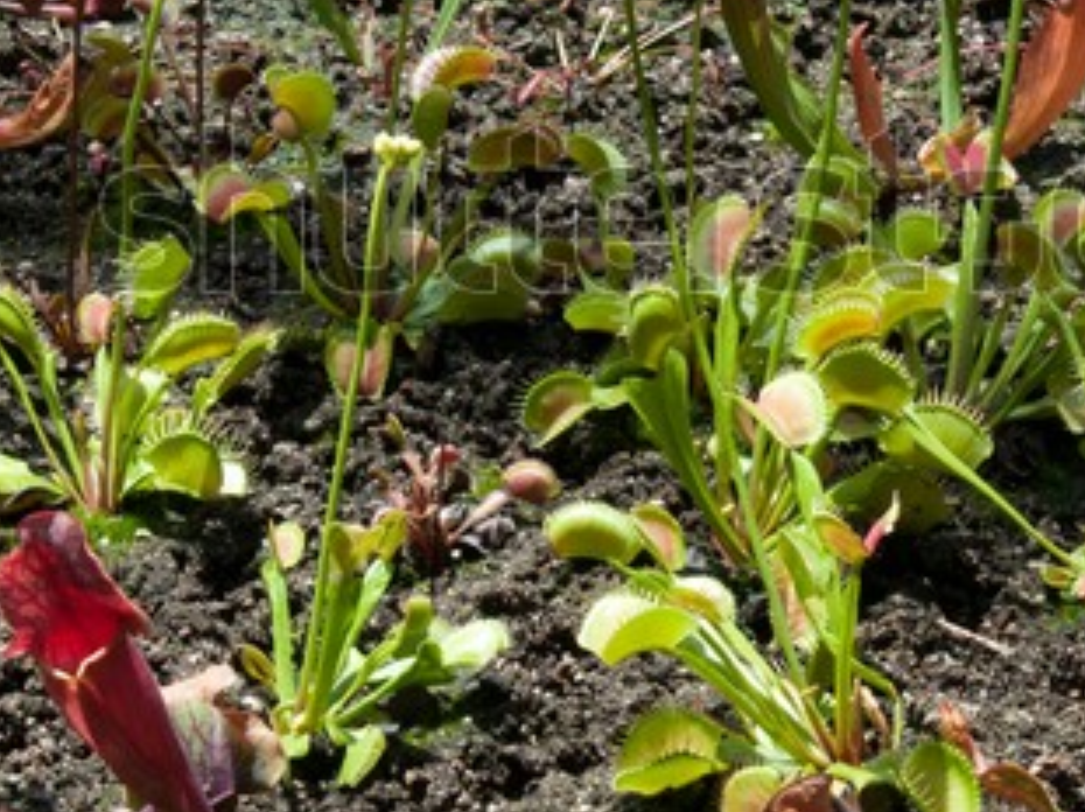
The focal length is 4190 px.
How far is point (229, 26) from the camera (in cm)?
110.1
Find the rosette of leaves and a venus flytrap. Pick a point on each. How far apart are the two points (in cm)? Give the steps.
Rosette of leaves: at (799, 404), depth ≈ 89.3 cm
Venus flytrap: at (974, 239), depth ≈ 92.9 cm
Difference across the image ≈ 5.3 cm
Depth difference = 92.9 - 89.3 = 3.6 cm
Distance = √(difference across the image² + depth difference²) = √(5.3² + 3.6²) = 6.4 cm
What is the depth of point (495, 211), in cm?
103.6
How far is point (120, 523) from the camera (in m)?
0.929
